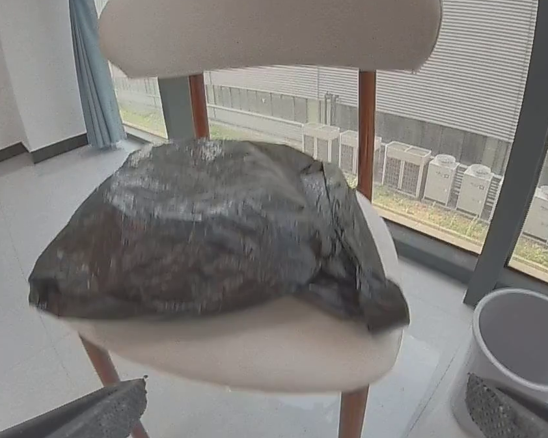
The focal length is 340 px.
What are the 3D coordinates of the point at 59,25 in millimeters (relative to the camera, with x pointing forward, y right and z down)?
(1693, -1318, -1173)

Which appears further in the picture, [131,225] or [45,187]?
[45,187]

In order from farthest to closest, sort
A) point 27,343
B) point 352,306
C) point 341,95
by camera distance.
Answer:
point 341,95
point 27,343
point 352,306

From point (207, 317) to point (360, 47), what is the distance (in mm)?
371

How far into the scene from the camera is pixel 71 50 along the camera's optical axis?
1806 millimetres

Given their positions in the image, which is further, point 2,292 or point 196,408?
point 2,292

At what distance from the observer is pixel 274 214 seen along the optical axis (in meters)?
0.288

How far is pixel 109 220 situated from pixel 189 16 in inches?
13.26

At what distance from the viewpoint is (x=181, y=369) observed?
270 mm

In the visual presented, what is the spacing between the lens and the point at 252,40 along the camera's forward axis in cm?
45.7

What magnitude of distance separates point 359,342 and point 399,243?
0.812m

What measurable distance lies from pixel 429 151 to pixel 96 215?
35.05 inches

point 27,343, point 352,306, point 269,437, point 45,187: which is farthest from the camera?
point 45,187

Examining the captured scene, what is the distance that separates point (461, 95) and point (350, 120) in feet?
1.211

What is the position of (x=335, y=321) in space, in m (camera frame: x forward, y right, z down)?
(0.276, 0.052, 0.087)

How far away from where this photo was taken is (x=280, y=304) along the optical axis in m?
0.288

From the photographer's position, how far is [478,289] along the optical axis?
782 mm

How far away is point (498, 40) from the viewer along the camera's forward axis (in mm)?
636

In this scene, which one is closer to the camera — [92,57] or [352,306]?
[352,306]

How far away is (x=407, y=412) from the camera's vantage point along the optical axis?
600 mm

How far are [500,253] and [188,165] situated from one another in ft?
2.395

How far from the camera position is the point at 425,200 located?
3.206ft

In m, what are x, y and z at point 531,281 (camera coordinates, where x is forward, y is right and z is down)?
(0.790, 0.723, 0.177)
